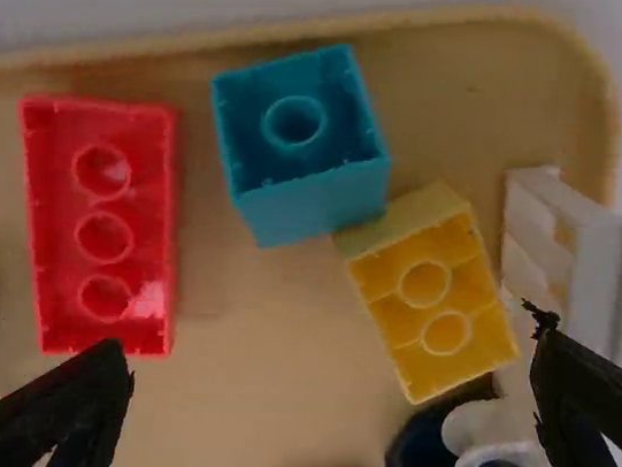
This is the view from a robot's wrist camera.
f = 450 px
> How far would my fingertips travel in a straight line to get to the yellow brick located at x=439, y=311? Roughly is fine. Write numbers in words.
three centimetres
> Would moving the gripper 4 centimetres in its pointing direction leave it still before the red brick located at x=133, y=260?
no
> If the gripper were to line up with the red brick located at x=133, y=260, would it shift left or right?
left
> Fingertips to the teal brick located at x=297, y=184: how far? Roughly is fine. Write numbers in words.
four centimetres
